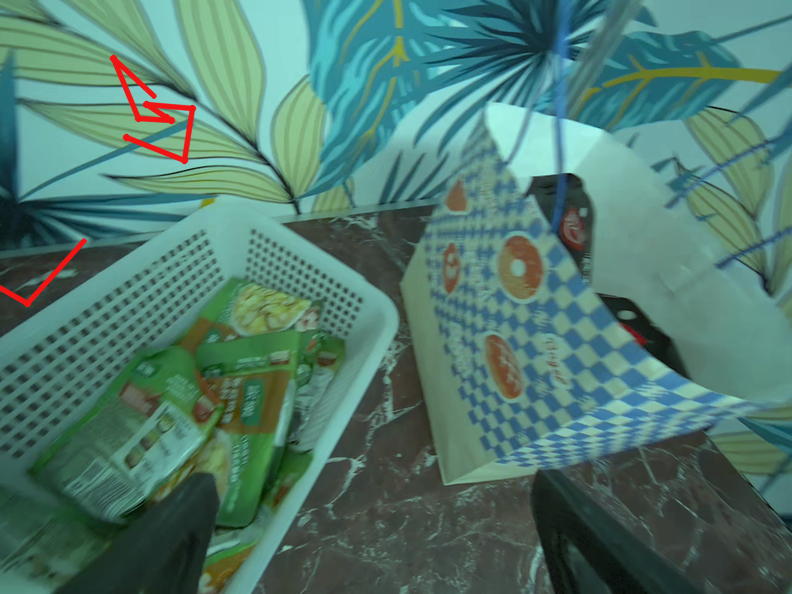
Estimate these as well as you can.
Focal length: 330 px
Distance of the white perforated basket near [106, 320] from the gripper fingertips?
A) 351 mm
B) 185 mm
A

